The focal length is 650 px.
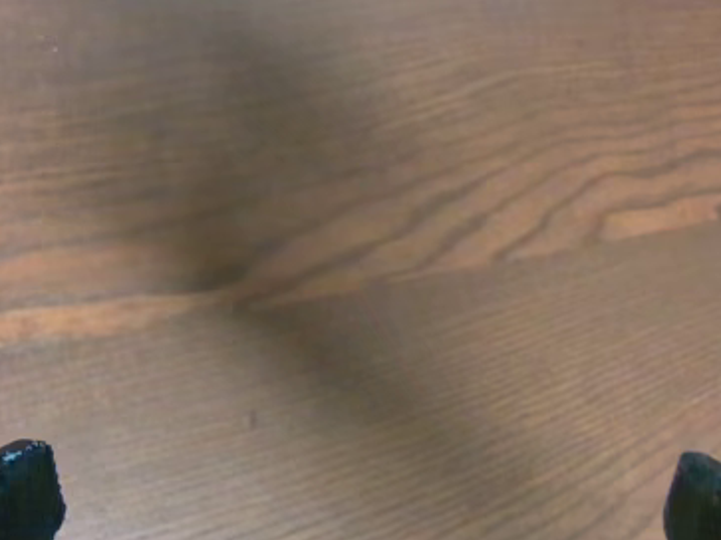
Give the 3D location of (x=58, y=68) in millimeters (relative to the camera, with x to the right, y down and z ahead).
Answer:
(-156, -104, 328)

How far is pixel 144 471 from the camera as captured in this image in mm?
290

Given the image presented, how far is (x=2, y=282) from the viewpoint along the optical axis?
294 mm

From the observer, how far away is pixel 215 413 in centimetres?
30.7

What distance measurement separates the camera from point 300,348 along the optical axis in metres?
0.328

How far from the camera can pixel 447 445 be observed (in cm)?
33.7

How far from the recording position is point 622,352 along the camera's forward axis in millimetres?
386

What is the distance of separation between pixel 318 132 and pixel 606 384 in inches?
8.72

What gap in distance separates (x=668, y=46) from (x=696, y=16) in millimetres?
46

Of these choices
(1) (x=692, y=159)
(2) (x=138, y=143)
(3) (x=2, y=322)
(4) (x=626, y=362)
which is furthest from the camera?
(1) (x=692, y=159)

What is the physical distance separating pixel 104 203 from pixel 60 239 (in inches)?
1.06

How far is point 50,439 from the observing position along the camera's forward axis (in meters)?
0.282

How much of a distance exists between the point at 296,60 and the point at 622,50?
0.241 m

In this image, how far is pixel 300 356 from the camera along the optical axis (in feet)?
1.071

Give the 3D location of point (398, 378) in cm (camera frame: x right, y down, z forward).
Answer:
(2.0, 5.7, 33.9)

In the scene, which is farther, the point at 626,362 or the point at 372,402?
the point at 626,362

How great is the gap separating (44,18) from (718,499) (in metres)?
0.365

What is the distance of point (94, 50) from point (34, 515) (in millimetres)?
304

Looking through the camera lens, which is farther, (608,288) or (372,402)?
(608,288)

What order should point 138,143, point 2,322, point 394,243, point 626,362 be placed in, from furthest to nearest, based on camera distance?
point 626,362
point 394,243
point 138,143
point 2,322

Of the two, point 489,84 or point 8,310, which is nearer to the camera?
point 8,310

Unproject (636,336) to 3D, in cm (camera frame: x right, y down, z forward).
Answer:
(16.8, 4.0, 39.3)

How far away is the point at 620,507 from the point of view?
0.358m
